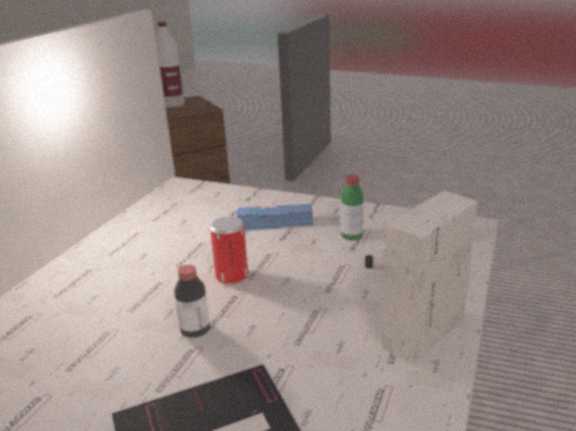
the bottle at pixel [191, 303] observed depth: 100.9 cm.
nearer to lens (the box at pixel [276, 217] / the can at pixel [229, 250]): The can.
measured distance the can at pixel [229, 250] to the bottle at pixel [191, 303]: 16.4 cm.
distance between the surface at [329, 199] and the box at pixel [276, 217]: 20.0 cm.
the surface at [224, 255] vs the surface at [493, 352] closest: The surface at [224, 255].
sensor-to-surface at [323, 377] distance: 93.1 cm.
